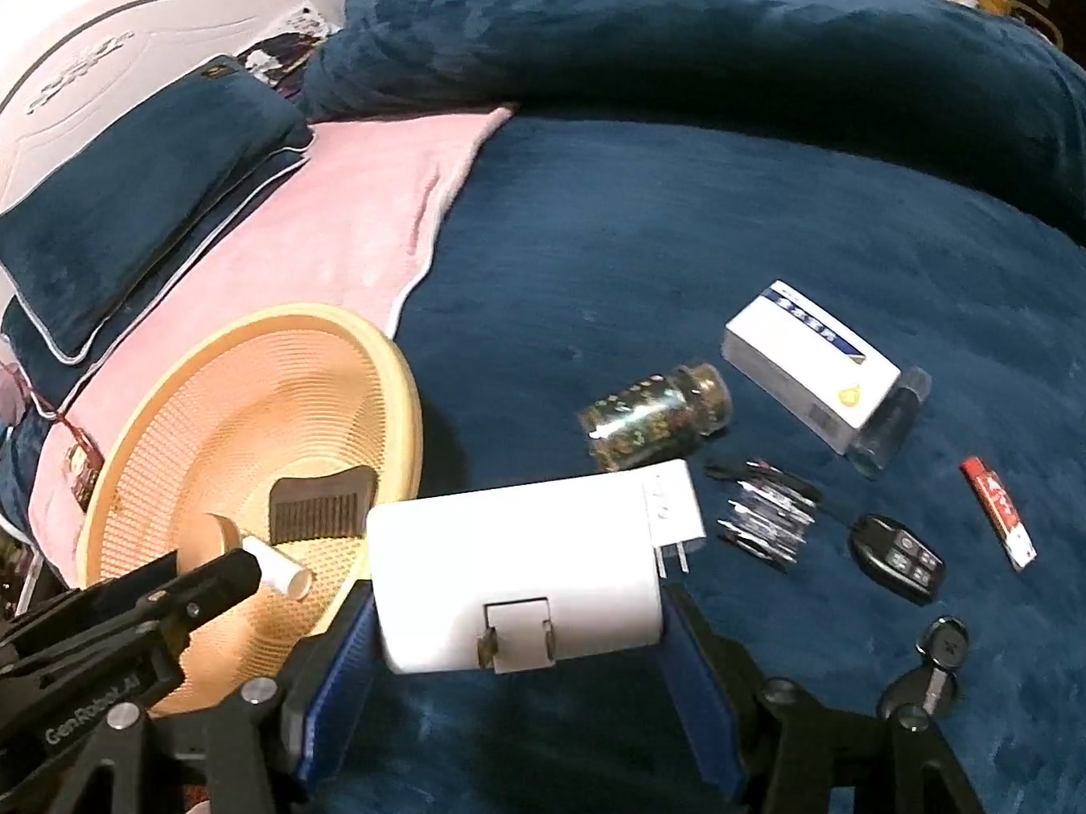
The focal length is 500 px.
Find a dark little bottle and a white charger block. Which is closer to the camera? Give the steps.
Dark little bottle: pixel (891, 421), depth ≈ 23.6 cm
White charger block: pixel (511, 572), depth ≈ 10.5 cm
Compare the depths: 10.5 < 23.6
Answer: white charger block
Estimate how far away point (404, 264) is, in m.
0.448
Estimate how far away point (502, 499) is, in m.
0.110
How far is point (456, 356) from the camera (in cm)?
37.4
